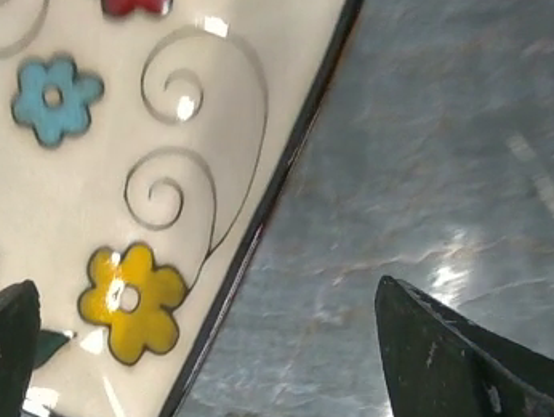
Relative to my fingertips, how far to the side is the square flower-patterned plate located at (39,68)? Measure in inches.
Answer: left 2.6 inches
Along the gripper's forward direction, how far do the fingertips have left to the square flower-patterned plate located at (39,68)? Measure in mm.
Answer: roughly 121 millimetres
